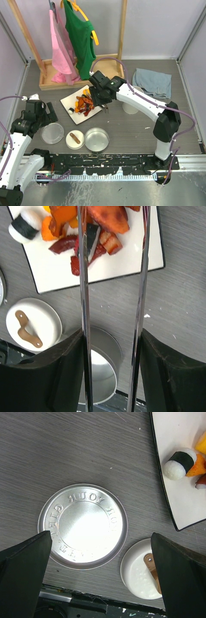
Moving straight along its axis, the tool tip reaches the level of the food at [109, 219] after 5.8 inches.
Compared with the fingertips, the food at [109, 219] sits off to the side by 0.2 inches to the left.
